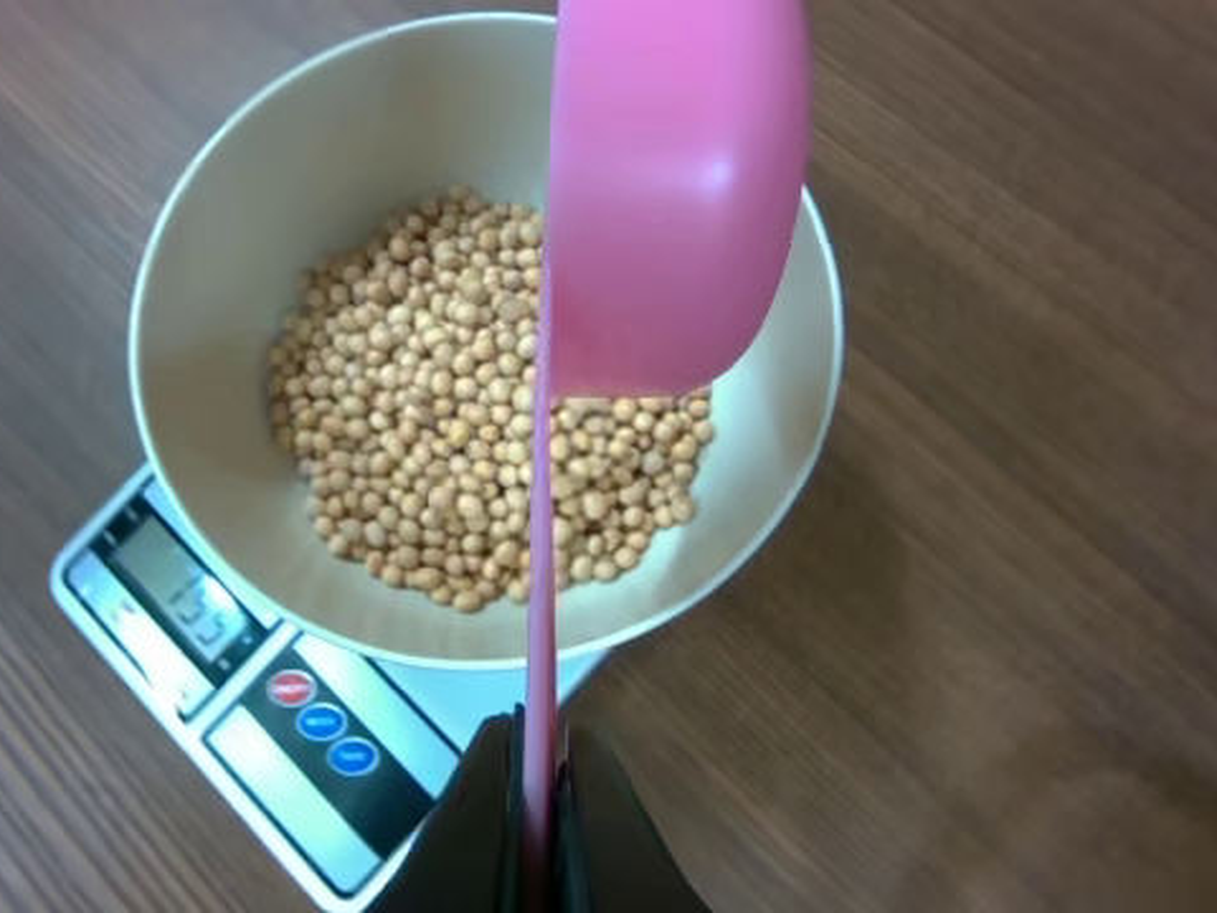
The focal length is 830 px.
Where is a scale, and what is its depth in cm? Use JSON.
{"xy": [323, 734], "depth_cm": 24.7}
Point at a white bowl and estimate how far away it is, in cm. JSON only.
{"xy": [406, 115], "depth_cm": 23.6}
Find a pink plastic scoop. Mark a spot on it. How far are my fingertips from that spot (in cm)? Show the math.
Where the fingertips would meet: at (540, 757), depth ≈ 9.5 cm
Pink plastic scoop: at (683, 72), depth ≈ 10.3 cm
Forward = object depth − fingertip depth = 10.3 − 9.5 = 0.8 cm
Right of the fingertips ≈ 1.8 cm
Down from the fingertips ≈ -8.3 cm
Distance = √(forward² + right² + down²) = √(0.8² + 1.8² + (-8.3)²) = 8.5 cm
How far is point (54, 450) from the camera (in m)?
0.296
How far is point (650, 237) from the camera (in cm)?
10.9
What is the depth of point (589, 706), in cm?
26.5
